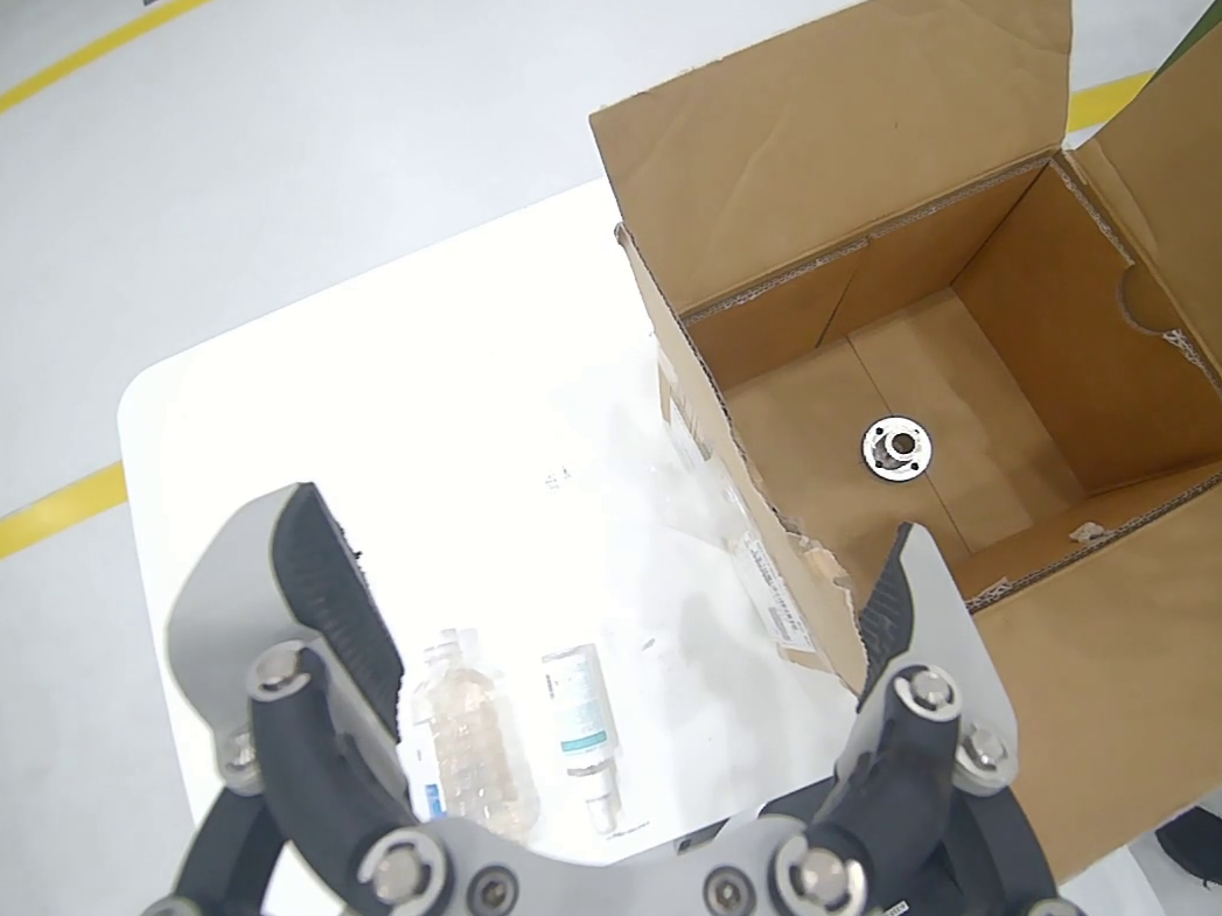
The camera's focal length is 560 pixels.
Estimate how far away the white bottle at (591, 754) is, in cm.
42.9
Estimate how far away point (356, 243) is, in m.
1.186
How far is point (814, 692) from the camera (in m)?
0.455
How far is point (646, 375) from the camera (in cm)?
52.1
